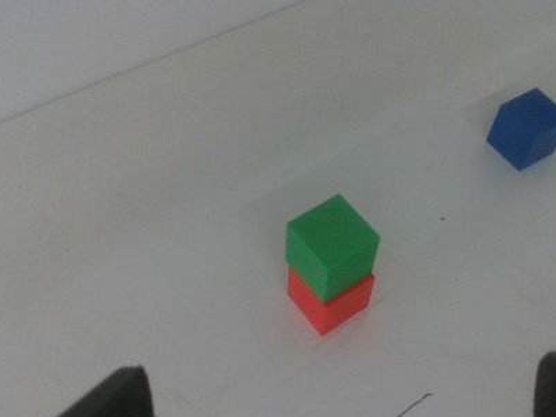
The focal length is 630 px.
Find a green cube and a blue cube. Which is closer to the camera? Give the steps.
Green cube: pixel (332, 237), depth ≈ 45.2 cm
Blue cube: pixel (531, 122), depth ≈ 61.3 cm
Comparison: 45.2 < 61.3
Answer: green cube
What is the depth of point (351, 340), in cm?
52.9
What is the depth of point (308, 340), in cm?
52.7
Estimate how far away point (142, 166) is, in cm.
62.6
